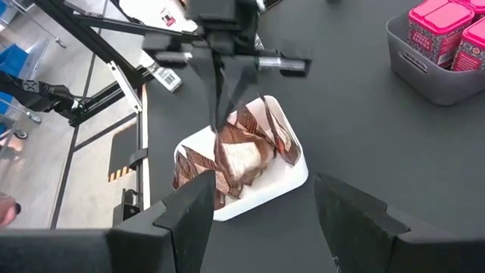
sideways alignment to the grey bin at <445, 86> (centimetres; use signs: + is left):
-24.9
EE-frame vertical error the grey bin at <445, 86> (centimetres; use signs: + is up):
0.7
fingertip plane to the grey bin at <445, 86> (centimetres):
22.0
